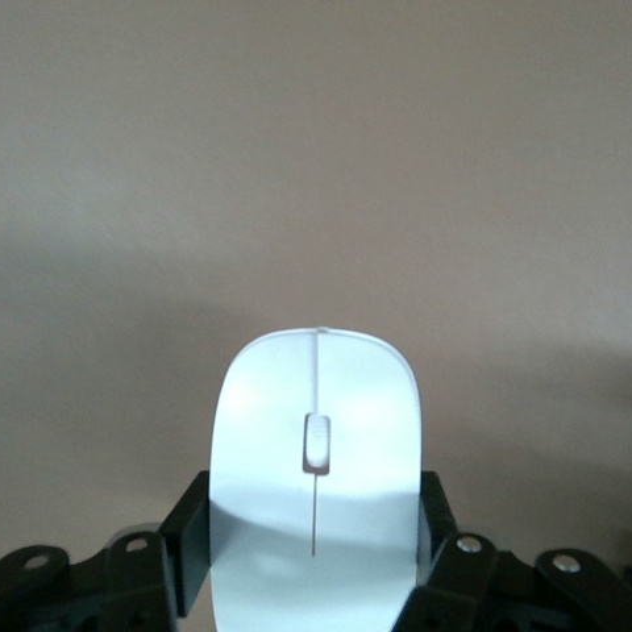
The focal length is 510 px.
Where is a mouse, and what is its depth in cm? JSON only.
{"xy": [316, 441], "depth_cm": 13.2}
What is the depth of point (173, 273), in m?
0.28
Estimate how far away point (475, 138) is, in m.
0.27
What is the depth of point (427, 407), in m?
0.28
